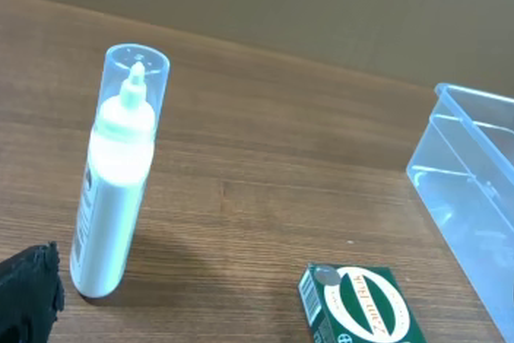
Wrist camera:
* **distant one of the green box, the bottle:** the green box
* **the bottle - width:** 1.1 inches
